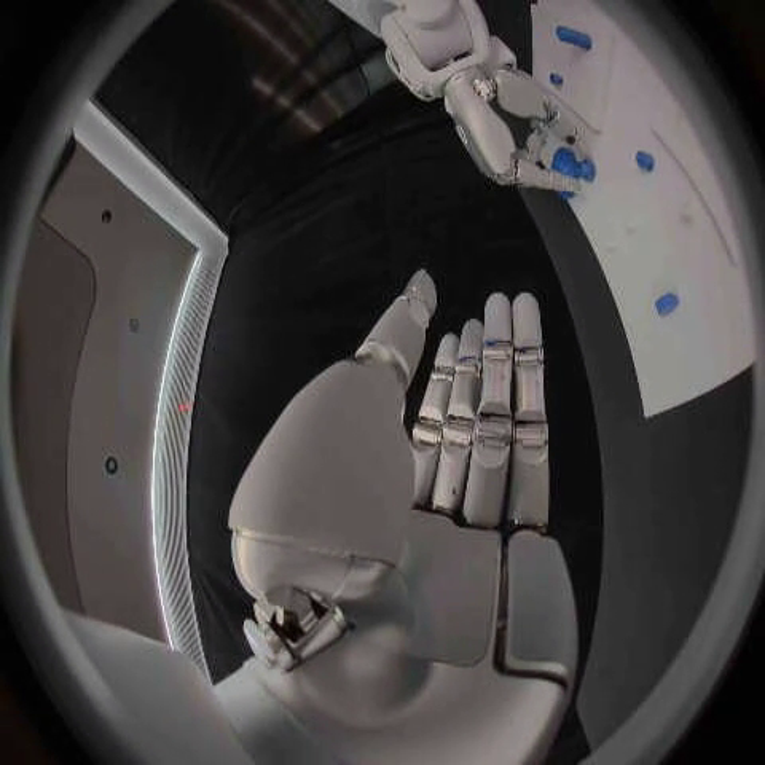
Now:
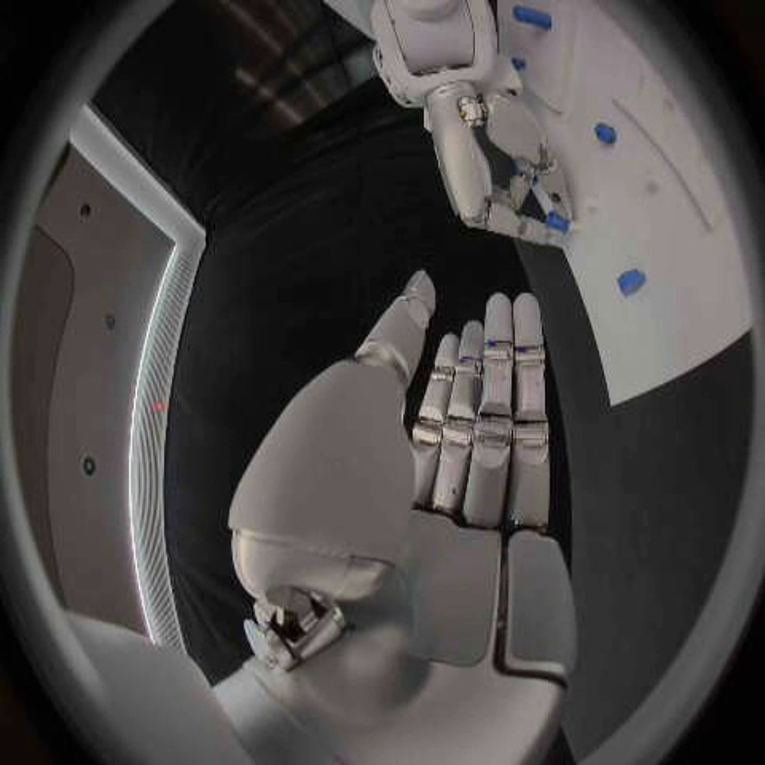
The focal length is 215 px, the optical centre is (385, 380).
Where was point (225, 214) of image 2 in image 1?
[247, 220]
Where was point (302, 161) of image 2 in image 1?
[323, 167]
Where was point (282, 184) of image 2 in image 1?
[304, 189]
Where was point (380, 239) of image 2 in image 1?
[406, 245]
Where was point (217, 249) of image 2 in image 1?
[240, 255]
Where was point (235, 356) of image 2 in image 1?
[260, 361]
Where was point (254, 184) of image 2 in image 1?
[275, 190]
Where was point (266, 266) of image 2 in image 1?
[291, 272]
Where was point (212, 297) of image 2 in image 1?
[236, 302]
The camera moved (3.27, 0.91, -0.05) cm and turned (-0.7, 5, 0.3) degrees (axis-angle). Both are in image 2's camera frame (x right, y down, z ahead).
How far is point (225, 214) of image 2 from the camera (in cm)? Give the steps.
Match in image 1: (247, 220)
Lens distortion: too large to triangulate
Depth ≈ 104.9 cm
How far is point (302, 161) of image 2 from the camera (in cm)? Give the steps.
Match in image 1: (323, 167)
Lens distortion: too large to triangulate
Depth ≈ 104.7 cm
